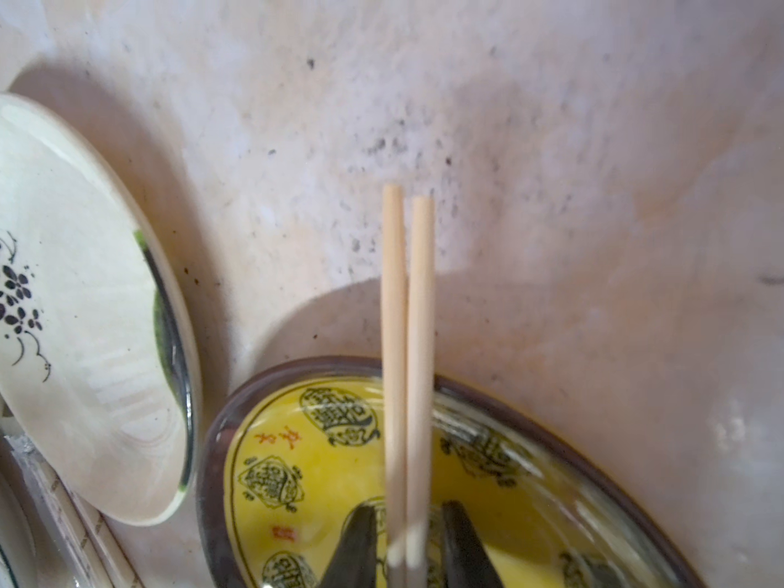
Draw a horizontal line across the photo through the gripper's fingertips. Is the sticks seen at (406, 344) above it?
Yes

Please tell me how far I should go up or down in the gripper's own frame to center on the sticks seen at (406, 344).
0.046 m up

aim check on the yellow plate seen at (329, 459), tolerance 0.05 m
Yes

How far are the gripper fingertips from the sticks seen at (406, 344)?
About 0.047 m

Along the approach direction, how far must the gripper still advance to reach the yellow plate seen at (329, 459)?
About 0.023 m

